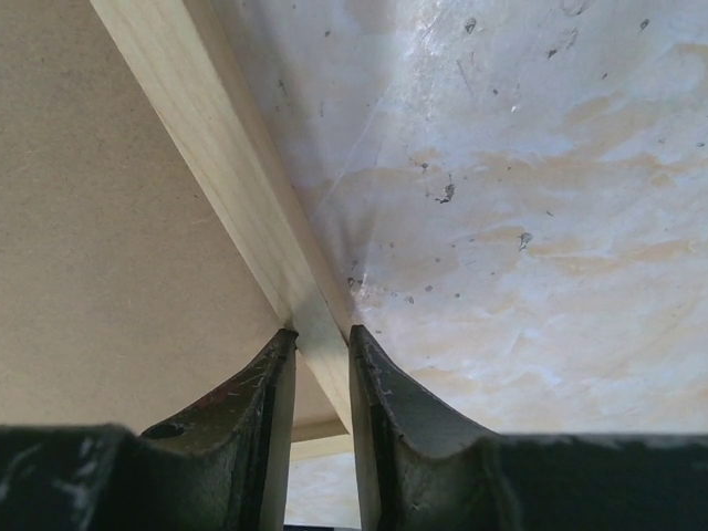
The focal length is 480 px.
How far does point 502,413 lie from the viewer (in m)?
0.209

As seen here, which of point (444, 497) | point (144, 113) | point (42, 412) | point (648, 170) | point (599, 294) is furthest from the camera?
point (42, 412)

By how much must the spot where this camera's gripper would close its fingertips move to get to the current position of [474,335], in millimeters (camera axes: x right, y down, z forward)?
(52, 3, 22)

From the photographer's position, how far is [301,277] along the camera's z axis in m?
0.132

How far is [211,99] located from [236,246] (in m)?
0.040

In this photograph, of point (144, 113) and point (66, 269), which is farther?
point (66, 269)

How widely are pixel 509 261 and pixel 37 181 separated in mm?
130

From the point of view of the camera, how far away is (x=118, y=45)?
0.088m

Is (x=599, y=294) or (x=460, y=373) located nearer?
(x=599, y=294)

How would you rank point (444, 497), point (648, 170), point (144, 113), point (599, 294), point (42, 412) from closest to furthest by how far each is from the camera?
point (444, 497), point (144, 113), point (648, 170), point (599, 294), point (42, 412)

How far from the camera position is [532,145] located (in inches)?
4.67

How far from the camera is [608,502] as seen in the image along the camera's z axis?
0.103ft

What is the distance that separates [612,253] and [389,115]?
3.27 inches

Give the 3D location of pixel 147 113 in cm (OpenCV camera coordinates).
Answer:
(-4.6, -3.4, 10.4)

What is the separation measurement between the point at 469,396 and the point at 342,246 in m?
0.099

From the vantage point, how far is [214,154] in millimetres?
105

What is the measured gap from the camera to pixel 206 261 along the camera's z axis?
0.133m

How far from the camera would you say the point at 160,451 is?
0.039m

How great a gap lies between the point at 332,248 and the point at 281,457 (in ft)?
0.190

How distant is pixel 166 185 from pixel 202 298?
4.0cm

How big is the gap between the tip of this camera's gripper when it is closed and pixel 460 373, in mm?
67

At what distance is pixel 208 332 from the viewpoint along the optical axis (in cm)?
15.4

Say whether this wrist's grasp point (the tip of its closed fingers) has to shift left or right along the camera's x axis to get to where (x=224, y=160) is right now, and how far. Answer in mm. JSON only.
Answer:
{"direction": "left", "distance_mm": 19}

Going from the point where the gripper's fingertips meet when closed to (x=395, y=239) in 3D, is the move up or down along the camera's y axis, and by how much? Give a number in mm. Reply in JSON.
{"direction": "up", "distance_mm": 29}

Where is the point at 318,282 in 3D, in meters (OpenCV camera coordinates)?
(-0.010, 0.005, 0.135)

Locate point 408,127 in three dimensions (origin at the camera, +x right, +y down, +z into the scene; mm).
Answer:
(13, -33, 114)

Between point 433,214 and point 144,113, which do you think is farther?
point 433,214
